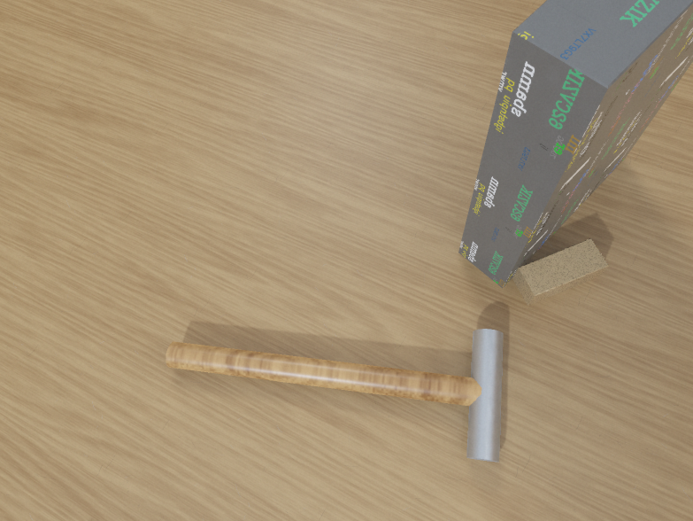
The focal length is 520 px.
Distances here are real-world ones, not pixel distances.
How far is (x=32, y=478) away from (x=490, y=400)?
0.427 meters

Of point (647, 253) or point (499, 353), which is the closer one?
point (499, 353)

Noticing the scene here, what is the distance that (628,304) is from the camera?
1.601ft

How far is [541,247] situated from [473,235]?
0.094m

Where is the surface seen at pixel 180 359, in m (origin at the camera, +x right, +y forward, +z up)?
(-0.157, 0.487, -0.093)

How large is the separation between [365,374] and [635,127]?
30.7cm

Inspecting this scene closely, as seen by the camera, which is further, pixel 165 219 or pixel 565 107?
pixel 165 219

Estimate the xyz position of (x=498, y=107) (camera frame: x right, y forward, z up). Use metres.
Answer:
(0.092, 0.314, 0.092)

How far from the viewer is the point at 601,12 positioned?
0.260m

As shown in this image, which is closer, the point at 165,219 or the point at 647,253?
the point at 647,253

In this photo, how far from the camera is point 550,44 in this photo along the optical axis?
0.256 meters

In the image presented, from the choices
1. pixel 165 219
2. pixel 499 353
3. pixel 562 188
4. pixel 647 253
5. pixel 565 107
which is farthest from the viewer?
pixel 165 219

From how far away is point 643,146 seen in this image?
1.800 ft

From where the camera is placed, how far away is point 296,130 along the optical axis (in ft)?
1.977

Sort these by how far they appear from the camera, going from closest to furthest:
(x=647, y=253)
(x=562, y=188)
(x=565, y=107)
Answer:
(x=565, y=107), (x=562, y=188), (x=647, y=253)

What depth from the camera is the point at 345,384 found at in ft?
1.524

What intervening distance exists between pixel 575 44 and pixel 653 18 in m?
0.041

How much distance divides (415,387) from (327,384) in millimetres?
79

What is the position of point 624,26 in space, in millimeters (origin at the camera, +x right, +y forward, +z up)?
(136, 256, 115)

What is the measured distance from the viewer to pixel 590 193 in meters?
0.524

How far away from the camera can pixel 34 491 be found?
479 millimetres

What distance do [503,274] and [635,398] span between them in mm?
155

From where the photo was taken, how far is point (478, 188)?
1.317 ft
